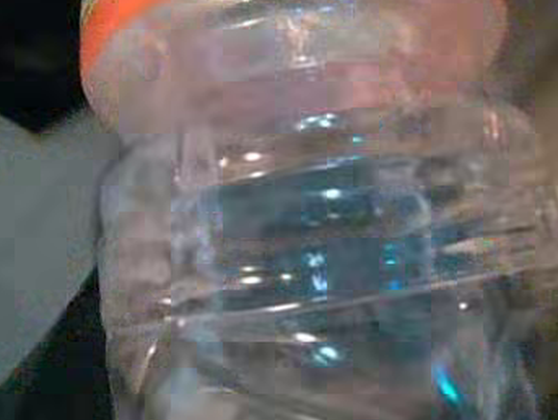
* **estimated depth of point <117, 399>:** 68 mm
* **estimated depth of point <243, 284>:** 64 mm
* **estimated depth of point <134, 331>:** 68 mm
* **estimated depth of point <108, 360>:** 71 mm
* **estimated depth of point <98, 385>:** 70 mm
